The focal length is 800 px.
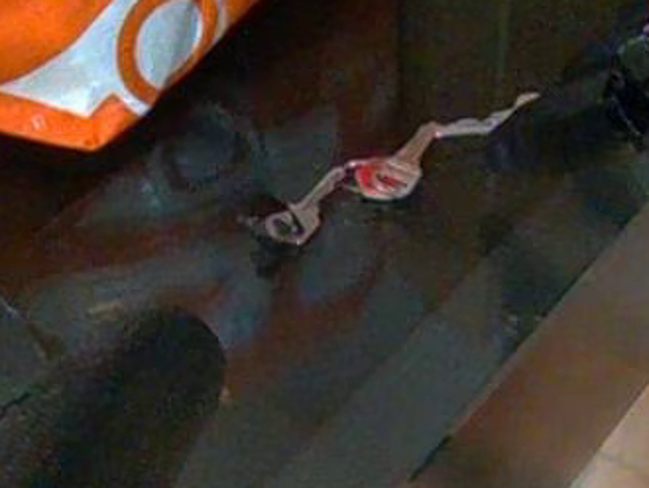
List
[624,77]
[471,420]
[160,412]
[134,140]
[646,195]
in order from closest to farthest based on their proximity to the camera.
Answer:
[160,412] → [624,77] → [471,420] → [646,195] → [134,140]

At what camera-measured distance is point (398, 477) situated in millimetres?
283

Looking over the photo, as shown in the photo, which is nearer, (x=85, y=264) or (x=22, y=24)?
(x=22, y=24)

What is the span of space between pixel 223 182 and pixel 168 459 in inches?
11.29

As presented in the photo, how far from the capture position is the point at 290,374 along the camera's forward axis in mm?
309

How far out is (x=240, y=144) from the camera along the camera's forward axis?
377 millimetres

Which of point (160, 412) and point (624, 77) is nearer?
point (160, 412)

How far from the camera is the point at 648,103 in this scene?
25.1 centimetres

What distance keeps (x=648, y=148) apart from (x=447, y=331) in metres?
0.104

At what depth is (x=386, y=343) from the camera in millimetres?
312

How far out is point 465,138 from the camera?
0.358 metres

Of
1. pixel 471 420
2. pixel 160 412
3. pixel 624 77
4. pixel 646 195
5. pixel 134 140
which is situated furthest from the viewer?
pixel 134 140

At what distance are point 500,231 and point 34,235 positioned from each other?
0.670 ft

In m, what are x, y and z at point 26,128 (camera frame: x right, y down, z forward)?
(-0.123, -0.047, 0.344)

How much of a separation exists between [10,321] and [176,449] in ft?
0.904

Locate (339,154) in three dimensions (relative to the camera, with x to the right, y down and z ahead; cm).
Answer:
(0.7, -3.9, 36.6)

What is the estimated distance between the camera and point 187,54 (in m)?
0.370

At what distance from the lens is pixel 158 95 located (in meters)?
0.369

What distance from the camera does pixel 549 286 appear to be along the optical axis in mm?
317

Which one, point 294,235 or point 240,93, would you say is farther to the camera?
point 240,93

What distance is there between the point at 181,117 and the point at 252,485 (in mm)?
185

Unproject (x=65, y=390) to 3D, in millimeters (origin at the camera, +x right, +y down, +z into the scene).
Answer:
(-24, 14, 75)

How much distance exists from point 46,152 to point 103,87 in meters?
0.063
